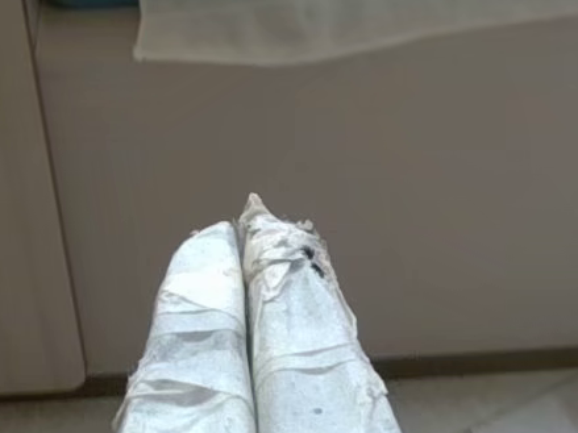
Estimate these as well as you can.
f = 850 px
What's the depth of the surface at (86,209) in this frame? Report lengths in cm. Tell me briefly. The surface at (86,209) is at a depth of 67.2 centimetres.
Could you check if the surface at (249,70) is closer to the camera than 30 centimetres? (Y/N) N
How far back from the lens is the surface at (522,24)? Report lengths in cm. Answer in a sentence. The surface at (522,24) lies at roughly 62.5 centimetres from the camera.
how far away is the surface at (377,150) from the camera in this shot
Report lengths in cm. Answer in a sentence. From the lens, the surface at (377,150) is about 67.5 centimetres away.
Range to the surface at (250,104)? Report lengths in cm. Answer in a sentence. The distance between the lens and the surface at (250,104) is 62.8 centimetres.
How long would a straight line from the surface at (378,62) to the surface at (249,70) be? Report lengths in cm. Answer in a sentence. The direct distance between the surface at (378,62) and the surface at (249,70) works out to 9.1 centimetres.
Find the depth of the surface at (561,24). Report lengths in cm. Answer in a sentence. From the viewpoint of this photo, the surface at (561,24) is 63.1 centimetres away.
